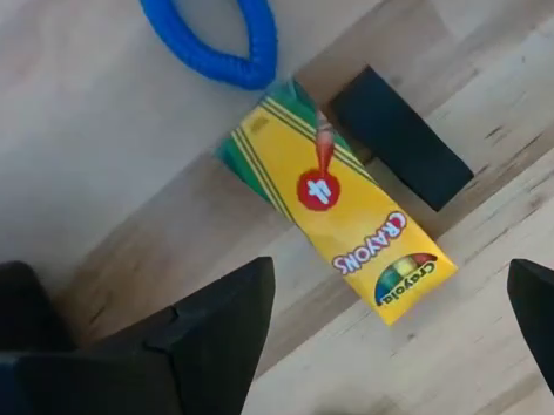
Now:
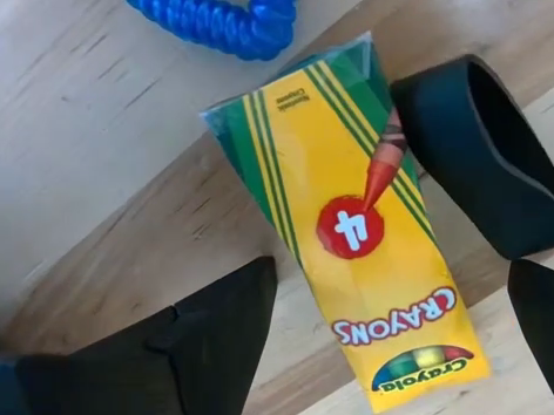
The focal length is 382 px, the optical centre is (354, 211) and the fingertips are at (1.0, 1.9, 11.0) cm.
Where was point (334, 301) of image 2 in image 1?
[327, 244]
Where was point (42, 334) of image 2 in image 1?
[95, 290]
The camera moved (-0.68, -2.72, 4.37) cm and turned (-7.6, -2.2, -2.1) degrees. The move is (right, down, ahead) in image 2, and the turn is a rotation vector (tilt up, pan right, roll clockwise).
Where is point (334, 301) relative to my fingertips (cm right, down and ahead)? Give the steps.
Same point in image 1: (327, 244)
Lens distortion: small
Corrected for the turn = (327, 244) rotated by (7.6, 2.2, 2.1) degrees = (342, 192)
Disparity in y = 192 - 301 = -109 px
Pixels from centre = 192 - 211 = -19 px
Depth = (focal length × move down - pixels from centre × move ahead) / disparity = (382 × (-2.72) - (-19) × 4.37) / (-109) = (-1039.04 - (-83.03)) / (-109) = -956.01 / (-109) = 8.8 cm
Right of the camera = (x - centre x) × depth / focal length = (334 - 354) × 8.8 / 382 = -0.5 cm
Down from the camera = (y - centre y) × depth / focal length = (301 - 211) × 8.8 / 382 = 2.1 cm
From the fingertips = (right, down, depth) - fingertips = (-0.5, 2.1, 8.8) - (1.0, 1.9, 11.0) = (-1.5, 0.2, -2.2) cm
Would closing now pinch that exact spot? yes
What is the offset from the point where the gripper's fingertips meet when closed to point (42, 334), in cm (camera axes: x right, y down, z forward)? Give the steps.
Same point in image 1: (95, 290)
Lens distortion: small
Corrected for the turn = (95, 290) rotated by (7.6, 2.2, 2.1) degrees = (118, 228)
Disparity in y = 228 - 334 = -106 px
Pixels from centre = 228 - 211 = 17 px
Depth = (focal length × move down - pixels from centre × move ahead) / disparity = (382 × (-2.72) - 17 × 4.37) / (-106) = (-1039.04 - 74.29) / (-106) = -1113.33 / (-106) = 10.5 cm
Right of the camera = (x - centre x) × depth / focal length = (42 - 354) × 10.5 / 382 = -8.6 cm
Down from the camera = (y - centre y) × depth / focal length = (334 - 211) × 10.5 / 382 = 3.4 cm
From the fingertips = (right, down, depth) - fingertips = (-8.6, 3.4, 10.5) - (1.0, 1.9, 11.0) = (-9.6, 1.5, -0.5) cm
Would closing now pinch that exact spot? no
